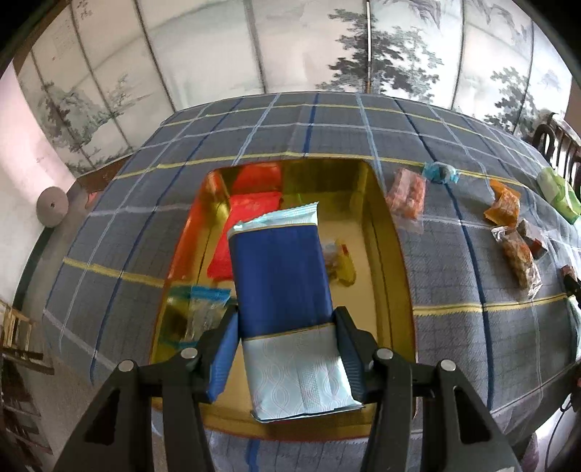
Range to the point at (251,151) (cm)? 32.8
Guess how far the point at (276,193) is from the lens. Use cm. 24.7
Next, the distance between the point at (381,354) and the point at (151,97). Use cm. 138.2
